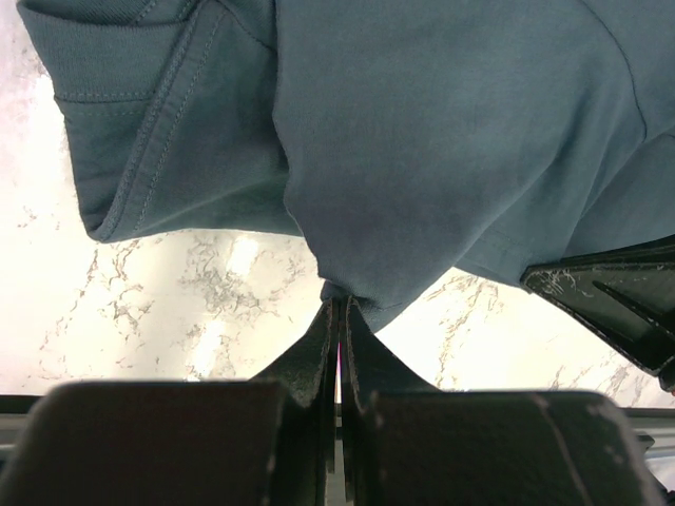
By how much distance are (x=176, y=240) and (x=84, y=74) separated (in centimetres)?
7.2

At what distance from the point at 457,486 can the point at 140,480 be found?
2.3 cm

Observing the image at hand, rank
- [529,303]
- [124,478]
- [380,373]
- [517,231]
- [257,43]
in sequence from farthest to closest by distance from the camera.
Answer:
[529,303] > [517,231] > [257,43] > [380,373] > [124,478]

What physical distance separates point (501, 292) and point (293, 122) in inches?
7.47

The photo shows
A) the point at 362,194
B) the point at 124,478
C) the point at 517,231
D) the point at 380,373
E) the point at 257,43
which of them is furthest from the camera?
the point at 517,231

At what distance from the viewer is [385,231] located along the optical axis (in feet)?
0.60

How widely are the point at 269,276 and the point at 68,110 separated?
108 millimetres

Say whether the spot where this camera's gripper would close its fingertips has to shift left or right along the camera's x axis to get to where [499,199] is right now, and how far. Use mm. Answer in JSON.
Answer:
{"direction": "right", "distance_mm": 77}

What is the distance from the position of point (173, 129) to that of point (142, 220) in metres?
0.03

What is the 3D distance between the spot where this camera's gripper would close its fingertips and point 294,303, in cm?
7.7

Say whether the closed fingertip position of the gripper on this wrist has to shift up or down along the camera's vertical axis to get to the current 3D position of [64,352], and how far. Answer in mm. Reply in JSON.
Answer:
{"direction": "down", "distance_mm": 27}

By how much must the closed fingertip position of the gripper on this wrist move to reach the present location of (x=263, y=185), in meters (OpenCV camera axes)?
(-0.032, -0.048, 0.025)

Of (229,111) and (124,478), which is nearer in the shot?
(124,478)

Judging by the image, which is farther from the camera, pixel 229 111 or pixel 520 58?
pixel 520 58

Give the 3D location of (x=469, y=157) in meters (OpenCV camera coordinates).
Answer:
(0.059, -0.045, 0.192)

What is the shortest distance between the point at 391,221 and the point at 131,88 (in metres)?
0.11

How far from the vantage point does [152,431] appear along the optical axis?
32 mm

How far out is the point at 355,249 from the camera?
6.80 inches

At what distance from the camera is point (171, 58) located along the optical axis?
142 millimetres

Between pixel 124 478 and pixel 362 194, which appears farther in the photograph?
pixel 362 194

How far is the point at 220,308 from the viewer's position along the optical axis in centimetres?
20.7

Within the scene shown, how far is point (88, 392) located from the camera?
3.4 cm

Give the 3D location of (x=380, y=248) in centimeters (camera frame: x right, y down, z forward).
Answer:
(1.6, -0.3, 17.9)

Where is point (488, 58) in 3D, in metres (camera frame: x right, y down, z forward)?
(0.064, -0.086, 0.179)

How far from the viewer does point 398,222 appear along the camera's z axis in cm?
18.7

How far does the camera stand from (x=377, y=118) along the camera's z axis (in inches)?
6.82

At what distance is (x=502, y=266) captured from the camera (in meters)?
0.24
